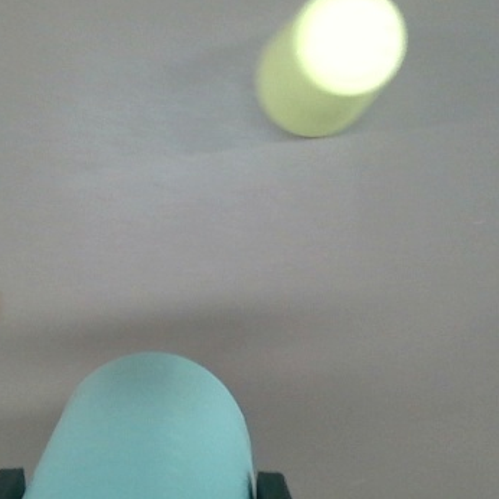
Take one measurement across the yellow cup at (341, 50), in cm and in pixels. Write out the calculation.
True span ≈ 9.7 cm
Endpoints: (275, 120), (390, 0)
Span in the image = √((390 − 275)² + (120 − 0)²) = 166 px
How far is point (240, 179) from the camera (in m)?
0.378
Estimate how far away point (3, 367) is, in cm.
39.4
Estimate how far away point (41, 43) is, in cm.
36.7
